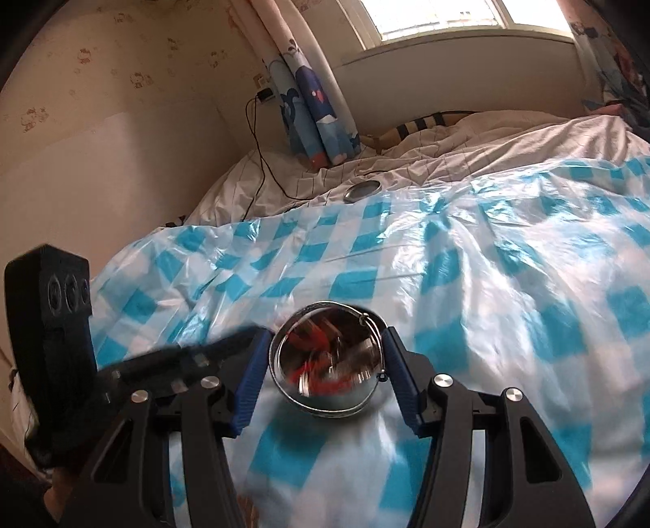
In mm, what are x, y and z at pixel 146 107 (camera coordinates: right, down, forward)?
(-729, -665, 639)

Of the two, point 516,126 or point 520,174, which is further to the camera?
point 516,126

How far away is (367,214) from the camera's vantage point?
48.1 cm

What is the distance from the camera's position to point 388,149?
2.499 feet

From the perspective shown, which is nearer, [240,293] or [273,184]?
[240,293]

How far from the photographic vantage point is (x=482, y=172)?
0.440 meters

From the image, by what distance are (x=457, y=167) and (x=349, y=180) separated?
1.033ft

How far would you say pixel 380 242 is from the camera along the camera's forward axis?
1.252 ft

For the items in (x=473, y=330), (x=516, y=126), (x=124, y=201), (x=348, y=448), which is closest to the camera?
(x=348, y=448)

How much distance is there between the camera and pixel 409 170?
22.89 inches

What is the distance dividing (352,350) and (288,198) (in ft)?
2.150

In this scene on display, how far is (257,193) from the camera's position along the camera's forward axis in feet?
2.427

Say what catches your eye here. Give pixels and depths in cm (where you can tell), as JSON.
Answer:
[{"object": "curtain", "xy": [313, 113], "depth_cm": 70.7}, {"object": "round metal lid", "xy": [361, 189], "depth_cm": 62.3}, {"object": "shiny blue-and-white checked sheet", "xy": [467, 284], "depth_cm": 22.0}, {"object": "black cable", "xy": [260, 163]}, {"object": "small round metal tin", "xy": [328, 402], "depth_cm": 16.3}]

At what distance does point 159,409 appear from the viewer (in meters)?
0.062

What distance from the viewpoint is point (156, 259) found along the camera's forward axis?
40.0 centimetres

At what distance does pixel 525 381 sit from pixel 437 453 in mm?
133

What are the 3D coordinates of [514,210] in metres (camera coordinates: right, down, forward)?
(0.271, -0.089, 0.277)

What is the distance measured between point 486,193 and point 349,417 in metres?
0.400
